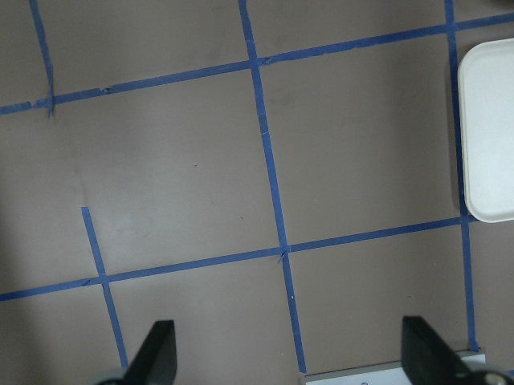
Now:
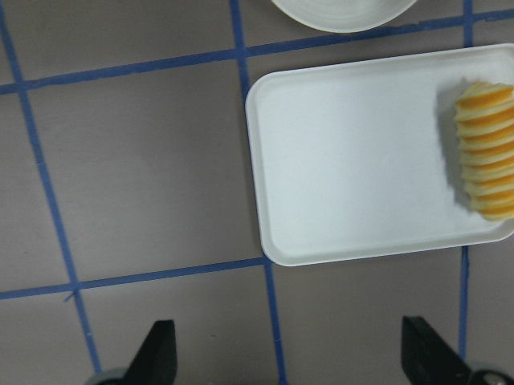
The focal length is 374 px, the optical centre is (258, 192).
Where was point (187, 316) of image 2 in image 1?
[384, 277]
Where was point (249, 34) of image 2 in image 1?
[459, 10]
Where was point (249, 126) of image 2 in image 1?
[456, 92]
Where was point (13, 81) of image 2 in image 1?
[248, 58]
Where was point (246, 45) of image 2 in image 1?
[455, 20]
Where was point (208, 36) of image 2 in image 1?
[423, 13]
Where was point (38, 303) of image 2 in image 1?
[246, 268]
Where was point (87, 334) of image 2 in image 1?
[288, 298]
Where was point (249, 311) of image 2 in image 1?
[443, 271]
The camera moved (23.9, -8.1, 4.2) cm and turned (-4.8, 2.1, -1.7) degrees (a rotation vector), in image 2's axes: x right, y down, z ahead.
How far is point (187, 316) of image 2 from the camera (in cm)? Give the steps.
In image 1: (384, 277)
Lens distortion: small
With the camera's turn undone = (384, 277) rotated by (4.8, -2.1, 1.7) degrees = (365, 247)
Parallax in x = 365 - 187 = 178 px
Pixels from centre = 365 - 258 = 107 px
Depth = (focal length * move right - pixels from centre * move ahead) / parallax = (374 * 23.9 - 107 * 4.2) / 178 = (8938.6 - 449.4) / 178 = 8489.2 / 178 = 47.7 cm
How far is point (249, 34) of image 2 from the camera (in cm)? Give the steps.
In image 1: (459, 10)
Lens distortion: small
With the camera's turn undone = (459, 10) rotated by (4.8, -2.1, 1.7) degrees = (456, -20)
Parallax in x = 456 - 249 = 207 px
Pixels from centre = 456 - 258 = 198 px
Depth = (focal length * move right - pixels from centre * move ahead) / parallax = (374 * 23.9 - 198 * 4.2) / 207 = (8938.6 - 831.6) / 207 = 8107 / 207 = 39.2 cm
